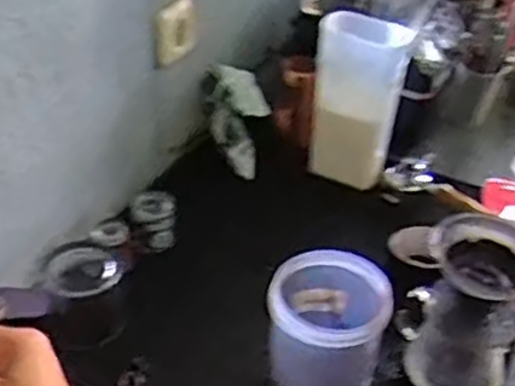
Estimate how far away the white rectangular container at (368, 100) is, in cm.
110.6
